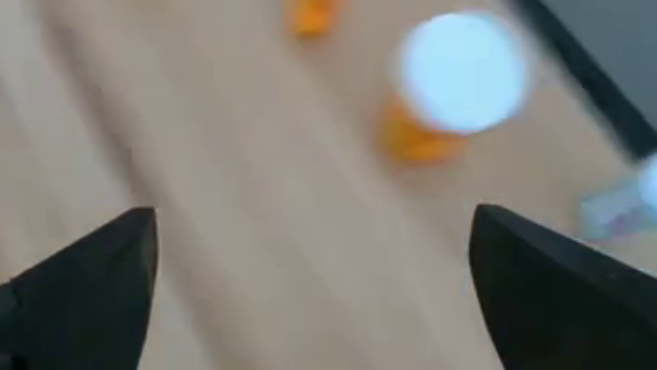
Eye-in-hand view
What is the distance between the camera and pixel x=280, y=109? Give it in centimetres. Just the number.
28.2
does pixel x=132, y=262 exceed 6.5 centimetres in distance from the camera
Yes
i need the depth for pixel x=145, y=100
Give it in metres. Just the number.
0.276
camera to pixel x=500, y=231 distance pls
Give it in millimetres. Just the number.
98
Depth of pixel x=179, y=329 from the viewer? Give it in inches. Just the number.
15.6
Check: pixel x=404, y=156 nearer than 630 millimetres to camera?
Yes
